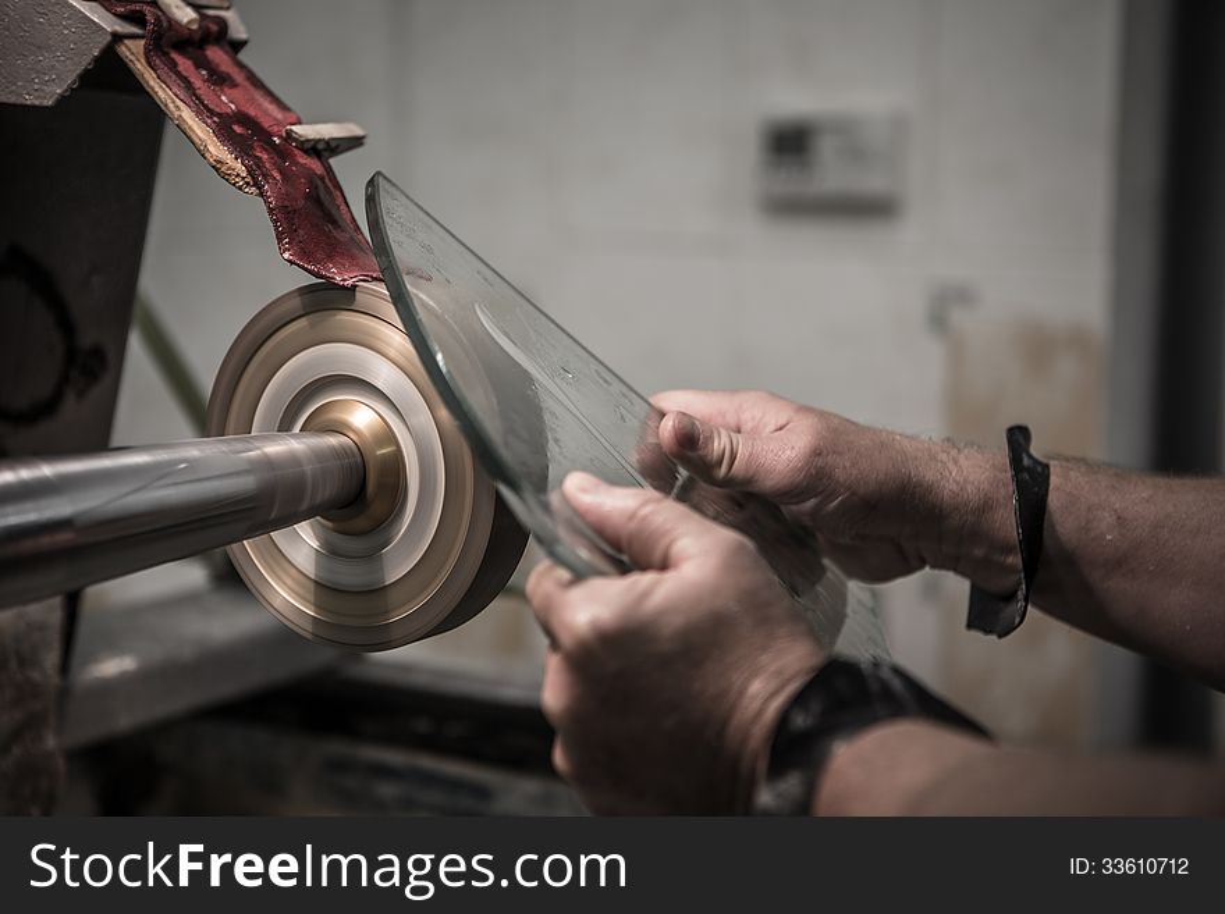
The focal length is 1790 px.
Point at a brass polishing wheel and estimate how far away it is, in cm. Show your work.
Pixel: (407, 487)
Opposite edges: (293, 292), (426, 635)
Size in pixels = √((426 - 293)² + (635 - 292)²) = 368 px
True size ≈ 14.5 cm
Distance = focal length × true size / size in pixels = 1790 × 14.5 / 368 = 70.5 cm
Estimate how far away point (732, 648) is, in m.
0.606
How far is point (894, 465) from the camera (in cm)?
81.6
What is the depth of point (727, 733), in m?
0.600
